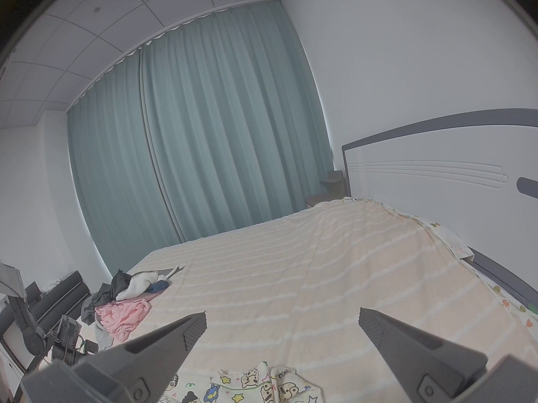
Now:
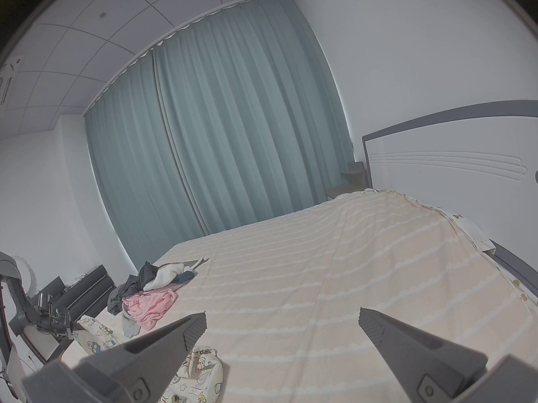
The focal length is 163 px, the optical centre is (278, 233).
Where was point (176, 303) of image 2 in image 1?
[150, 313]
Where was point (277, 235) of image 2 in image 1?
[254, 244]
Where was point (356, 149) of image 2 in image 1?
[336, 158]
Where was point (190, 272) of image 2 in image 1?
[164, 281]
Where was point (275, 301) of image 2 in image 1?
[250, 313]
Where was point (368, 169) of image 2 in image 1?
[347, 178]
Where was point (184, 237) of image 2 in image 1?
[161, 243]
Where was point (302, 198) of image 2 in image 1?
[281, 206]
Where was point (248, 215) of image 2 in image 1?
[226, 222]
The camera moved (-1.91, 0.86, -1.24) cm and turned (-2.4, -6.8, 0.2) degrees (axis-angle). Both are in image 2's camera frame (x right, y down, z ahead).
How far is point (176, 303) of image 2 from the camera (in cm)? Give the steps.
Match in image 1: (150, 313)
Lens distortion: too large to triangulate
Depth by eye ~ 60.1 cm
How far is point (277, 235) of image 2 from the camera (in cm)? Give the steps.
Match in image 1: (254, 244)
Lens distortion: small
Corrected for the turn = (254, 244) rotated by (2.4, 6.8, -0.2) degrees = (274, 237)
Disparity in x = 274 - 277 = -3 px, too small to triangulate
Depth by eye ~ 98.0 cm
